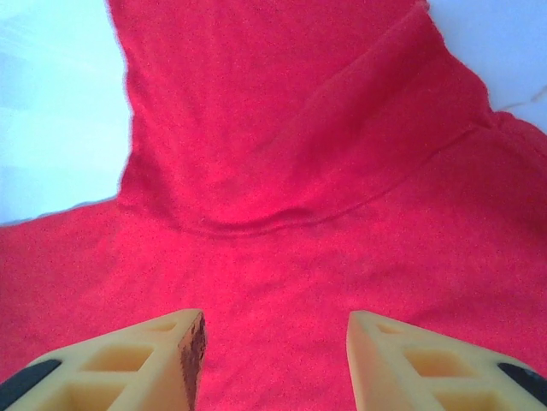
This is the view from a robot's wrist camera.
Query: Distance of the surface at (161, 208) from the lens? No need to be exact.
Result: 21 centimeters.
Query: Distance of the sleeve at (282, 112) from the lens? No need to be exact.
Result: 16 centimeters.
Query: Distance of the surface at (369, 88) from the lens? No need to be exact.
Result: 14 centimeters.
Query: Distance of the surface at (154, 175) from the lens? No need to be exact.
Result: 21 centimeters.
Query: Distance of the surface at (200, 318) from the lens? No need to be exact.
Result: 9 centimeters.
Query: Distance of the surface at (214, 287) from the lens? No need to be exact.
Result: 19 centimeters.
